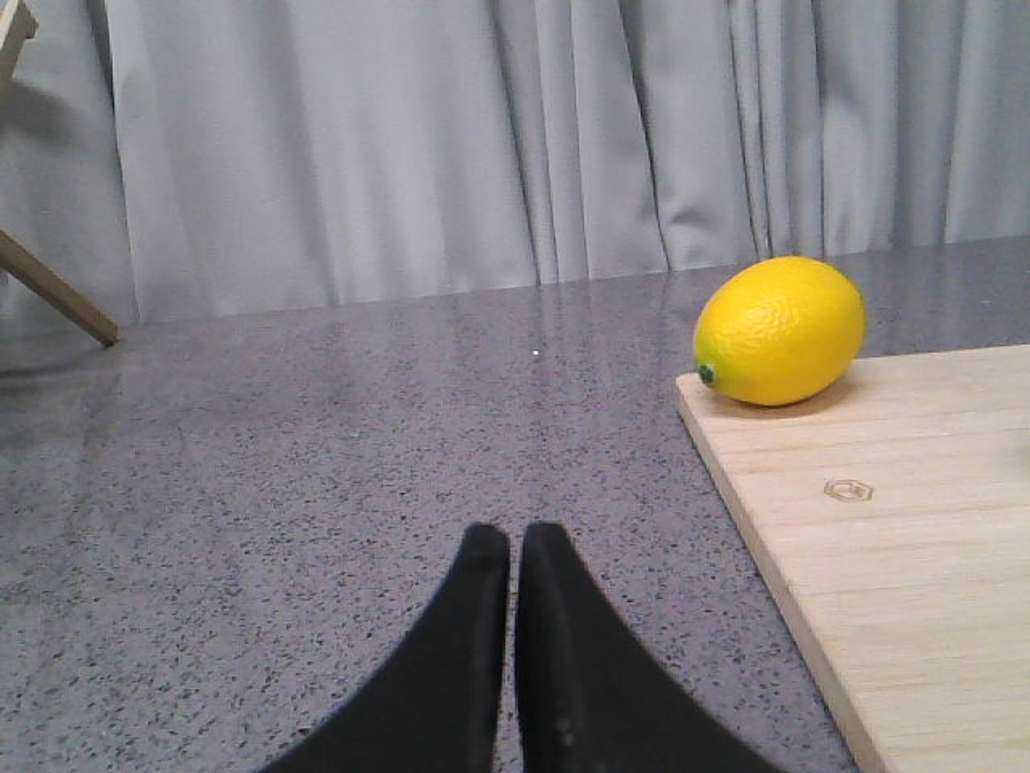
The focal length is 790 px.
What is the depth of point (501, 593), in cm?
9.1
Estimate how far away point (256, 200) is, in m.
0.710
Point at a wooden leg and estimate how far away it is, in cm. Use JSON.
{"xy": [26, 269], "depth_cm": 58.4}
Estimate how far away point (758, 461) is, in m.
0.330
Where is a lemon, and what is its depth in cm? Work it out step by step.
Location: (781, 330)
Edges: (696, 330), (863, 330)
Size in the image = 863 − 696 = 167 px
Physical size ≈ 7.5 cm
Distance = focal length × physical size / size in the image = 790 × 7.5 / 167 = 35.5 cm
